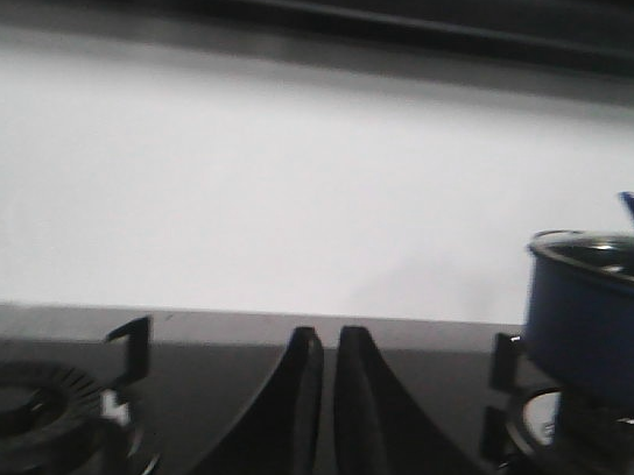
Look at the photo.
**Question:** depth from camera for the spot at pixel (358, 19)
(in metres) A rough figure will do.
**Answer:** It's about 0.52 metres away.

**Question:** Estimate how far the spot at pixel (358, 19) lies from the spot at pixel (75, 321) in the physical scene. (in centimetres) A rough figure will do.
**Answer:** It comes to 39 centimetres.

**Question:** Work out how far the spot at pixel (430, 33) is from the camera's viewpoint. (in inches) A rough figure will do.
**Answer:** That's 21 inches.

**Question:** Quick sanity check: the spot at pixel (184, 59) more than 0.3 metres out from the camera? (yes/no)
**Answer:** yes

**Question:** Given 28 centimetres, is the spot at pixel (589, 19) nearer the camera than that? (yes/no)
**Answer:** no

